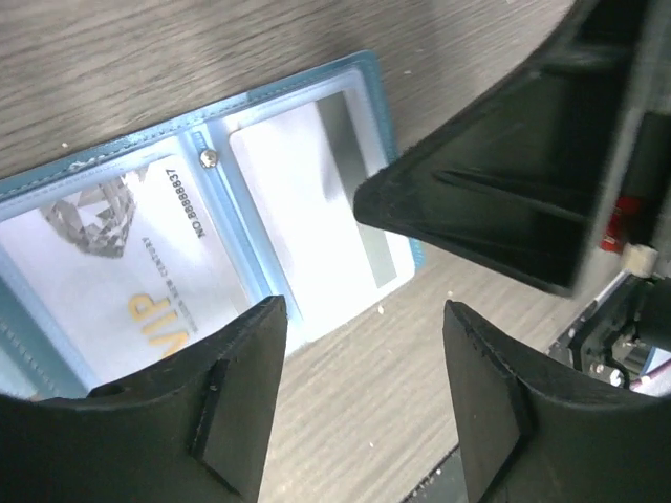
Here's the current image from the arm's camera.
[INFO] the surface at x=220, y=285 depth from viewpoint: 0.175 m
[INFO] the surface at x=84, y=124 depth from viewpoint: 0.142 m
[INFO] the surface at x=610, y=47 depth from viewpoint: 0.101 m
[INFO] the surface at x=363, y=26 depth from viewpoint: 0.185 m
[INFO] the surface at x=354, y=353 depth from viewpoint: 0.224 m
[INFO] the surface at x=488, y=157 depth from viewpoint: 0.132 m
